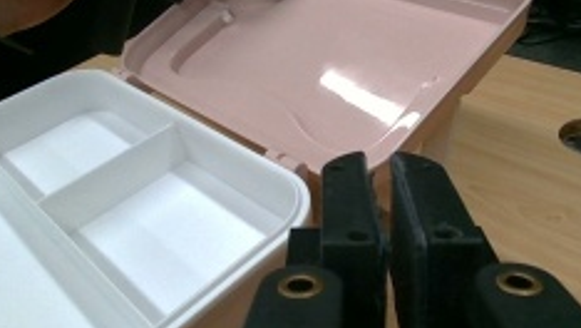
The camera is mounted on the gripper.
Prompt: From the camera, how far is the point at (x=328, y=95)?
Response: 31.0 centimeters

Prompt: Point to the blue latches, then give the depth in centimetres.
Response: I can't spot any blue latches.

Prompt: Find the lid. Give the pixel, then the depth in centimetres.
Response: (x=343, y=60), 32.4 centimeters

